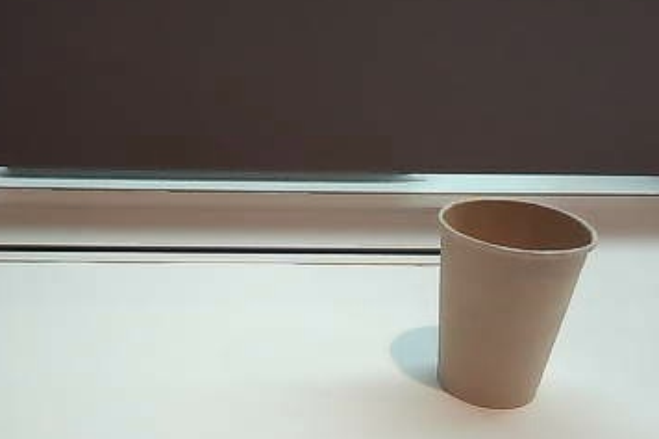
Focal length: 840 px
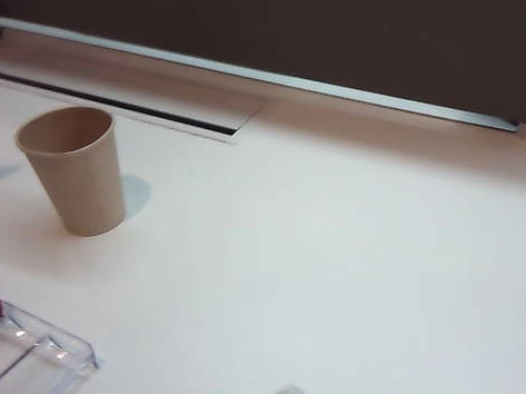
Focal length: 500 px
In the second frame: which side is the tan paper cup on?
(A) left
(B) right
A
